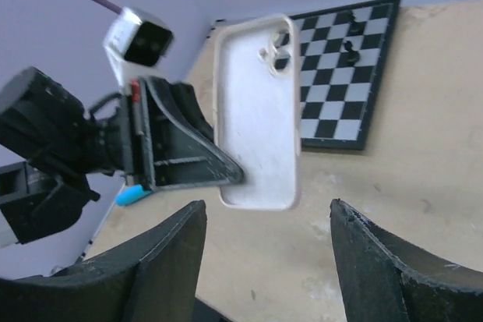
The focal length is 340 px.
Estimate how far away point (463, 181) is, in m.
0.425
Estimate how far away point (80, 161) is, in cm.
33.0
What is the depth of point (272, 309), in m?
0.470
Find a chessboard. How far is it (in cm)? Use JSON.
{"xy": [346, 33], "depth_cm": 62.2}
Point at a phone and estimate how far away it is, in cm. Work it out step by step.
Location: (256, 48)
Endpoints: (256, 19), (256, 209)
Span in the image = 209 - 19 = 190 px
Physical span: about 15.2 cm
Distance = focal length * physical span / span in the image = 340 * 15.2 / 190 = 27.2 cm
